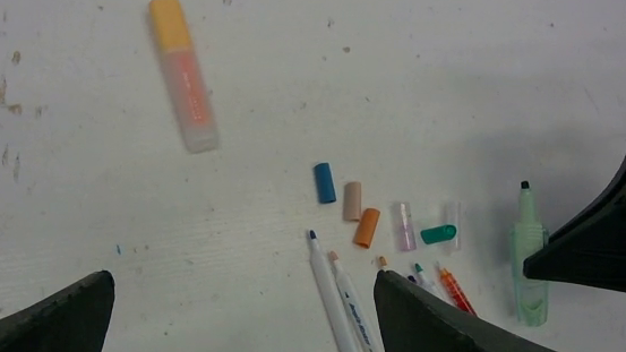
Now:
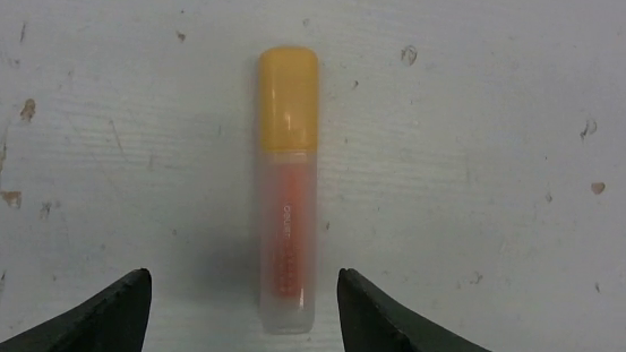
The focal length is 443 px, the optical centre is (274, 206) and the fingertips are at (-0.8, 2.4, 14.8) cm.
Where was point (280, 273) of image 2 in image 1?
[191, 109]
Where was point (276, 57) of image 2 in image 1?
[157, 0]
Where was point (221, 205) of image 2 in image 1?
[147, 91]
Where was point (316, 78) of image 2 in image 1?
[181, 11]
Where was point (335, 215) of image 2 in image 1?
[214, 85]
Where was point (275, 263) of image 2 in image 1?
[187, 105]
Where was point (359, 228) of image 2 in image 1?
[229, 89]
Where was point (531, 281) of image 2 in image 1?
[332, 102]
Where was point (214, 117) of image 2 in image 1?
[131, 45]
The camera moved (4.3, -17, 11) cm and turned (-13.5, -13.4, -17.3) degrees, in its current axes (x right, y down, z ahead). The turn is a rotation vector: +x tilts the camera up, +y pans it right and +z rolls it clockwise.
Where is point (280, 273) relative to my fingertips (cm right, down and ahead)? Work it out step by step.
Match in image 1: (191, 109)
Lens distortion: small
With the camera's turn undone = (191, 109) rotated by (13.5, 13.4, 17.3) degrees = (344, -13)
Shift in y = -13 − 273 = -286 px
Pixels from centre = -13 − 206 = -219 px
Depth = (focal length × move down − pixels from centre × move ahead) ÷ shift = (443 × (-17) − (-219) × 11) ÷ (-286) = (-7531 − (-2409)) ÷ (-286) = -5122 ÷ (-286) = 17.9 cm
Right of the camera = (x − centre x) × depth ÷ focal length = (280 − 274) × 17.9 ÷ 443 = 0.2 cm
Down from the camera = (y − centre y) × depth ÷ focal length = (273 − 206) × 17.9 ÷ 443 = 2.7 cm
From the fingertips = (right, down, depth) − fingertips = (0.2, 2.7, 17.9) − (-0.8, 2.4, 14.8) = (1.0, 0.3, 3.1) cm
Between the fingers? no
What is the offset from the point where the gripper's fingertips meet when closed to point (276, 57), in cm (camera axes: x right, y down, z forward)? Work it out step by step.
Match in image 1: (157, 0)
Lens distortion: small
With the camera's turn undone = (157, 0) rotated by (13.5, 13.4, 17.3) degrees = (344, -153)
Shift in y = -153 − 57 = -210 px
Pixels from centre = -153 − 206 = -359 px
Depth = (focal length × move down − pixels from centre × move ahead) ÷ shift = (443 × (-17) − (-359) × 11) ÷ (-210) = (-7531 − (-3949)) ÷ (-210) = -3582 ÷ (-210) = 17.1 cm
Right of the camera = (x − centre x) × depth ÷ focal length = (276 − 274) × 17.1 ÷ 443 = 0.1 cm
Down from the camera = (y − centre y) × depth ÷ focal length = (57 − 206) × 17.1 ÷ 443 = -5.8 cm
From the fingertips = (right, down, depth) − fingertips = (0.1, -5.8, 17.1) − (-0.8, 2.4, 14.8) = (0.9, -8.2, 2.3) cm
Between the fingers? no
